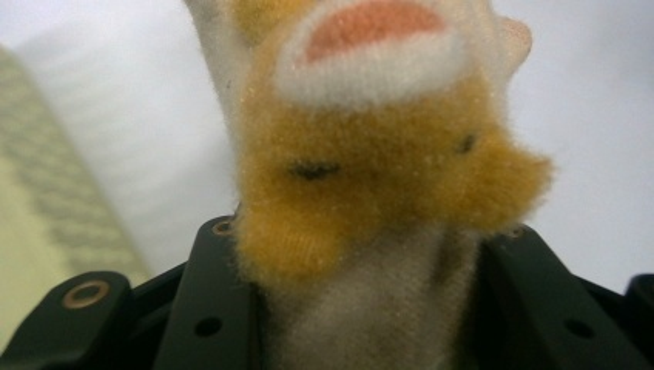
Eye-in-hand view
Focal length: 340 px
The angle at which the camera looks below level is 78 deg.
